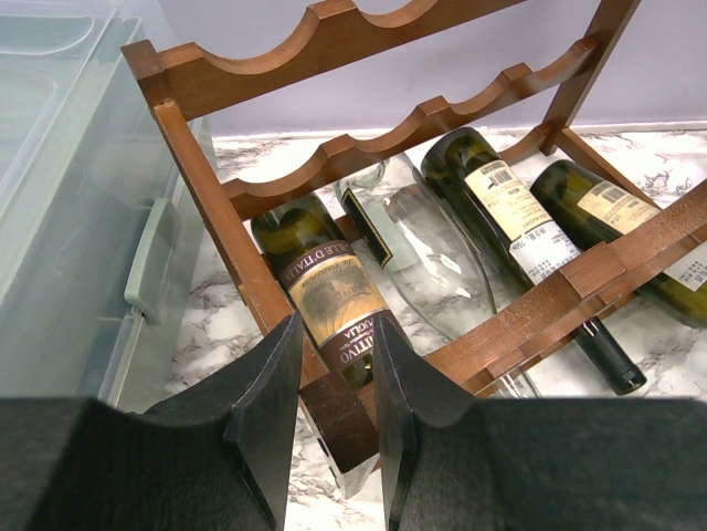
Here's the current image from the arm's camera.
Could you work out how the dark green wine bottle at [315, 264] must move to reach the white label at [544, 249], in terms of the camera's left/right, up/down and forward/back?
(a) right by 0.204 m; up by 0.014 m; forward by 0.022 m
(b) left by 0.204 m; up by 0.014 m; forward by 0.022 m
a
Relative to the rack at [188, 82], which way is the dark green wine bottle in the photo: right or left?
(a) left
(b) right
b
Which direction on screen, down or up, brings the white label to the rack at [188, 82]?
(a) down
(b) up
b
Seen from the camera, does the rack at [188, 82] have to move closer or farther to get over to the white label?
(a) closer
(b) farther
b
